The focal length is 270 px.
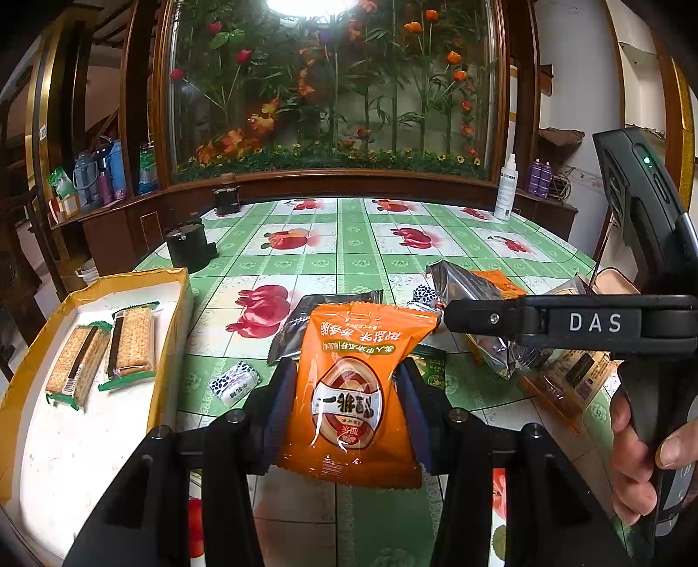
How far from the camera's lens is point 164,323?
0.758 feet

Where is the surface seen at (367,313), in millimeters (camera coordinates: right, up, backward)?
(10, -9, -128)

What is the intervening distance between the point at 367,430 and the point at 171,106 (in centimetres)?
162.4

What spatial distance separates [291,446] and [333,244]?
1.114 feet

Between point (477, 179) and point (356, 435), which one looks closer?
point (356, 435)

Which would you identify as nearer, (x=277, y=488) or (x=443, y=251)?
(x=277, y=488)

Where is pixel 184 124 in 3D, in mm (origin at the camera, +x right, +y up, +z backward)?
(-854, 885, -1008)

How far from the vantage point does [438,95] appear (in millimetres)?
1069

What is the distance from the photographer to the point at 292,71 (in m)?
0.92

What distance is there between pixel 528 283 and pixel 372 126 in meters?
1.18

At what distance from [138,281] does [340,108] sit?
1.25 meters

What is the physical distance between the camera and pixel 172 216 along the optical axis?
1.19 m

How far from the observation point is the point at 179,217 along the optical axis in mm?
1200

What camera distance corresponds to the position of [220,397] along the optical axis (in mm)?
161

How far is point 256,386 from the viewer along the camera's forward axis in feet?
0.61

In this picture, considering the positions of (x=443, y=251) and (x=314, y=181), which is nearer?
(x=443, y=251)

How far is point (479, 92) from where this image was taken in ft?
3.39
